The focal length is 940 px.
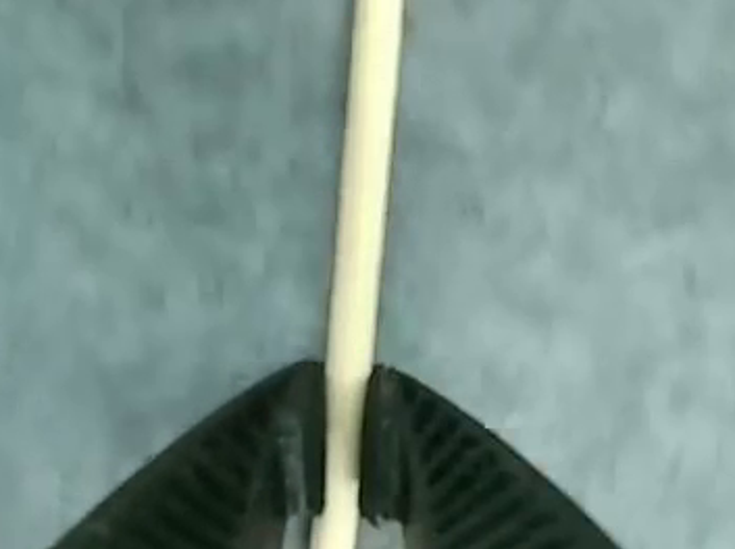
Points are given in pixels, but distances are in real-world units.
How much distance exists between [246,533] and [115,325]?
50 mm

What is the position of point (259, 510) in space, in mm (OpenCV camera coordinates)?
(-12, 26, 105)

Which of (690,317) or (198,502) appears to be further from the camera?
(690,317)

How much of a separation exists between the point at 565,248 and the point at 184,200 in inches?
2.14

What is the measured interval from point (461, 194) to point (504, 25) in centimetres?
2.4

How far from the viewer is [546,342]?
13.5 cm

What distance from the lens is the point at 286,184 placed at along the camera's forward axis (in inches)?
5.28

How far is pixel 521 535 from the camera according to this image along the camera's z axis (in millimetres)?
96

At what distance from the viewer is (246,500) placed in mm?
104

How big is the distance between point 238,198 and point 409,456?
4.7cm

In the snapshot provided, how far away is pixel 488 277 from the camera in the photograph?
0.435ft

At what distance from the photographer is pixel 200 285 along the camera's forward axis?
0.138 metres

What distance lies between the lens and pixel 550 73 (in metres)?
0.125

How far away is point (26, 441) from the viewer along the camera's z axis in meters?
0.145

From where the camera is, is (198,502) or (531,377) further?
(531,377)

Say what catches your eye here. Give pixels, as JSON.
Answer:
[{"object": "single chopstick", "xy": [369, 42]}]

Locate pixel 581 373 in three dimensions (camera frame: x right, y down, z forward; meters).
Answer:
(0.031, 0.014, 0.136)
